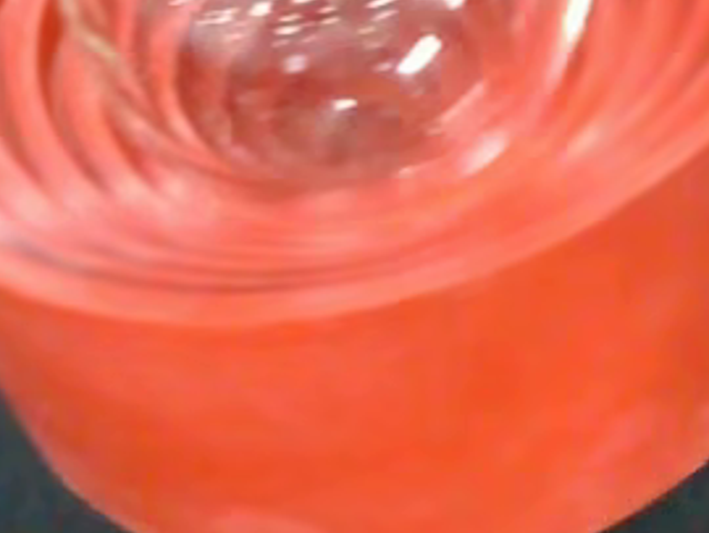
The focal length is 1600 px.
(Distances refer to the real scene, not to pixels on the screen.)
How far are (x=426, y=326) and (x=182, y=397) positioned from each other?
0.02 m

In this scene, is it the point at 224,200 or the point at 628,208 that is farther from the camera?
the point at 224,200

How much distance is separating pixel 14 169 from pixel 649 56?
5.7cm

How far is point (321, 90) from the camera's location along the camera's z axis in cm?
15.2

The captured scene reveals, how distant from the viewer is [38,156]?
0.15 meters

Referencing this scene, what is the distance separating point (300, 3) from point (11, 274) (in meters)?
0.04

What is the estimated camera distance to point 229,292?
12.2cm

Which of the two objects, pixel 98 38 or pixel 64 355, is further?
pixel 98 38

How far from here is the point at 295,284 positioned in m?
0.12

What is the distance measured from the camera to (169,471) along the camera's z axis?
14.3 centimetres

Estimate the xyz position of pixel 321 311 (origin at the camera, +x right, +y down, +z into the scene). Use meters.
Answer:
(-0.002, 0.003, 0.119)

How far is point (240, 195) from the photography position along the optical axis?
0.15 m

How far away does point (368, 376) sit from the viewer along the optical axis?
0.413 feet

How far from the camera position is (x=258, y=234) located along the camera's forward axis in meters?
0.15

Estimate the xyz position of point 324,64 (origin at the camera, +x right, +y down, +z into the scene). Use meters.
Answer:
(-0.003, -0.019, 0.151)

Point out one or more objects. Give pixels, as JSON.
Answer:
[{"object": "red ribbed ring stand", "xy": [439, 424]}]
